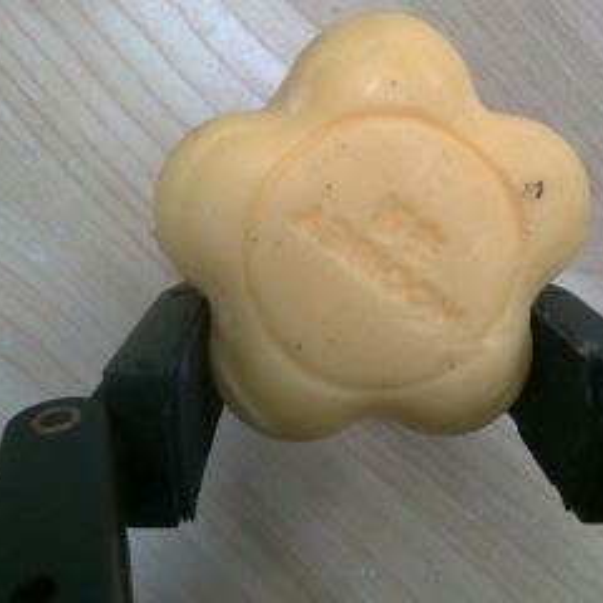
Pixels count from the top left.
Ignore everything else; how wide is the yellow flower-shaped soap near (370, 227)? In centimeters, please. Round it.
It's about 6 cm across.
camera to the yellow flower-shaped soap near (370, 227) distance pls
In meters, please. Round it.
About 0.07 m from the camera.
